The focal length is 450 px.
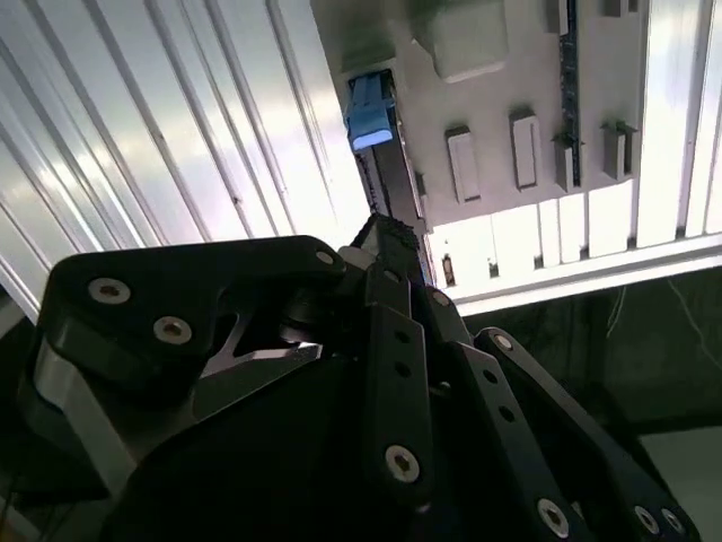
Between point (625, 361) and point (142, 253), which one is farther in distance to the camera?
point (625, 361)

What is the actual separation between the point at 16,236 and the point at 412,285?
42.4 cm

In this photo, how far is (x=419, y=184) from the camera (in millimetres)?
348

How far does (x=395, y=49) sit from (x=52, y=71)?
0.252m

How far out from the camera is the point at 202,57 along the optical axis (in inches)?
12.58

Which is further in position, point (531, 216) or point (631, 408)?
point (631, 408)

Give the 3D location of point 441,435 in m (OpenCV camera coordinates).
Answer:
(0.015, 0.031, 0.083)

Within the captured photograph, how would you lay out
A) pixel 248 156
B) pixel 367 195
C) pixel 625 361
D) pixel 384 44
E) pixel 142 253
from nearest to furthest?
pixel 142 253 → pixel 367 195 → pixel 384 44 → pixel 248 156 → pixel 625 361

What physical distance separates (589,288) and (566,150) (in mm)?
154

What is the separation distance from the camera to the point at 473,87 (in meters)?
0.314

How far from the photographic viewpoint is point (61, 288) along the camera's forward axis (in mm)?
68

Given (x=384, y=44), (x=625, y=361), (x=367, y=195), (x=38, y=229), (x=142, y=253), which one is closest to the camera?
(x=142, y=253)

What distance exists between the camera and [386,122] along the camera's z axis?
0.597ft

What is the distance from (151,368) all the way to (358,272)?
0.067 m

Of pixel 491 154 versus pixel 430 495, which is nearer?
pixel 430 495

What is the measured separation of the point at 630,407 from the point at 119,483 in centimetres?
195.5

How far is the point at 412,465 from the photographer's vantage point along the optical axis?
6.5 cm

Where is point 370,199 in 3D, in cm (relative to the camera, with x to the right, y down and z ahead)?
(0.5, -3.2, 20.7)

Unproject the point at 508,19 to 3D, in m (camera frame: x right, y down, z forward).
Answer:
(0.099, -0.165, 0.293)

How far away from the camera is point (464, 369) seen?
0.093 metres

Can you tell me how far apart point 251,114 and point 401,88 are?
0.377ft

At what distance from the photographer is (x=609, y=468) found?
86 millimetres

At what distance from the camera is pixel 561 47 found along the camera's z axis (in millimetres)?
298
